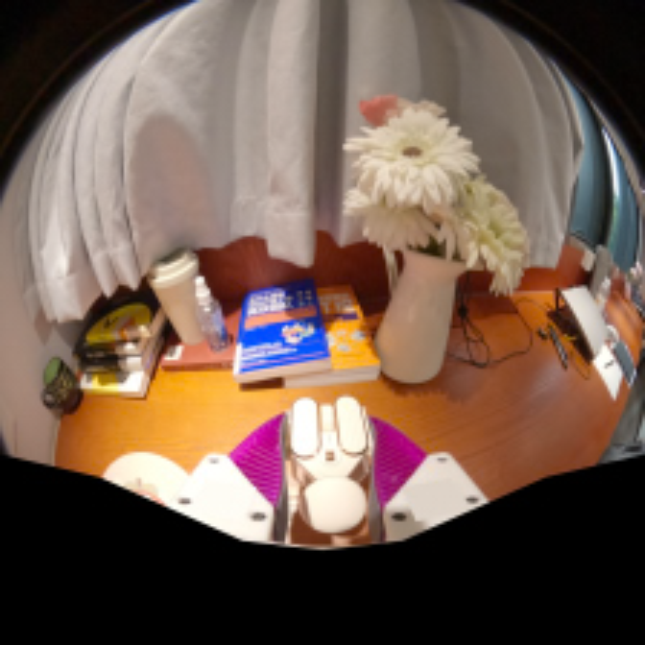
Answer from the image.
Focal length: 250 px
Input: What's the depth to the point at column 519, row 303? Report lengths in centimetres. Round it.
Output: ~56cm
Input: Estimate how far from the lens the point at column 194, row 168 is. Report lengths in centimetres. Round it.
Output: ~26cm
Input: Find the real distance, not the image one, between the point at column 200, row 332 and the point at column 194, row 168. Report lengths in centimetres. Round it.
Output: ~28cm
